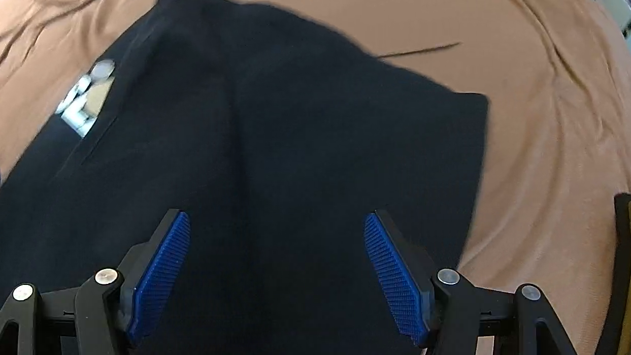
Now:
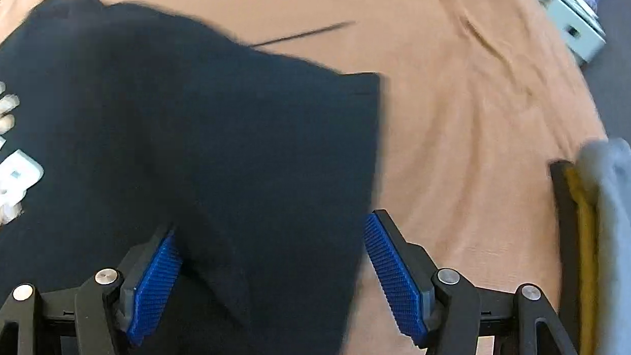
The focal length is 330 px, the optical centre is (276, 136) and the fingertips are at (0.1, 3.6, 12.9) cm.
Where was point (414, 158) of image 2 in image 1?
[504, 179]
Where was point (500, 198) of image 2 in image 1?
[571, 223]
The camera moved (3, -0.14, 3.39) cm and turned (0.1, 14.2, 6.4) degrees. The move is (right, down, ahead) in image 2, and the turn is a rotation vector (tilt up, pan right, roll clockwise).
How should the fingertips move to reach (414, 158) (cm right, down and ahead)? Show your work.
Match in image 1: (504, 179)
Lens distortion: too large to triangulate
Estimated depth ≈ 27.1 cm
Right of the camera ≈ 12.2 cm
Down from the camera ≈ 1.9 cm
From the fingertips = (right, down, depth) − fingertips = (12.2, 1.9, 27.1) − (0.1, 3.6, 12.9) = (12.1, -1.7, 14.2) cm
Between the fingers? no
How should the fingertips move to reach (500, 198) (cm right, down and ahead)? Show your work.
Match in image 1: (571, 223)
Lens distortion: too large to triangulate
Estimated depth ≈ 26.1 cm
Right of the camera ≈ 21.8 cm
Down from the camera ≈ 6.0 cm
From the fingertips = (right, down, depth) − fingertips = (21.8, 6.0, 26.1) − (0.1, 3.6, 12.9) = (21.7, 2.4, 13.2) cm
Between the fingers? no
